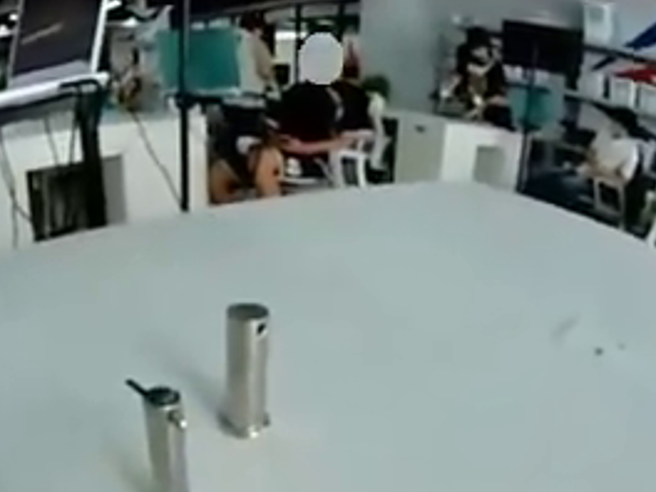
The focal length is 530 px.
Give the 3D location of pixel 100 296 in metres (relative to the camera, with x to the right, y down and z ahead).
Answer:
(-0.176, 0.036, 0.384)

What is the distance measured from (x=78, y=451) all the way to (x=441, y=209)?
65.1 centimetres

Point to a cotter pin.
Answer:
[140,391]

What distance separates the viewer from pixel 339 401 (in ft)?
0.921

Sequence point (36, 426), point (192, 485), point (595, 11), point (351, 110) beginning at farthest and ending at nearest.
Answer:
1. point (595, 11)
2. point (351, 110)
3. point (36, 426)
4. point (192, 485)

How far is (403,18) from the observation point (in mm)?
5126

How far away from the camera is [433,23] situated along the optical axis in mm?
5104

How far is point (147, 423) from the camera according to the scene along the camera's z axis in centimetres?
16.4

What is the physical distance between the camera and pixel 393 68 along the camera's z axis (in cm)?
511.8

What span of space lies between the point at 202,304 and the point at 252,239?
170 mm

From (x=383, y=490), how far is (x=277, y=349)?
0.135m

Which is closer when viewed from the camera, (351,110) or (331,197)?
(331,197)

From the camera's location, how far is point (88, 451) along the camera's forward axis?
0.707ft

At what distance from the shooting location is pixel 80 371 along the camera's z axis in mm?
281

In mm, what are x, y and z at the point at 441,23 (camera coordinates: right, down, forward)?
(1238, -2355, 5101)

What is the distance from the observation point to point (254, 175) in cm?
221.2

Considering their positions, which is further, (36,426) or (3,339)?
(3,339)

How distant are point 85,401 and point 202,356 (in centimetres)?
8.1
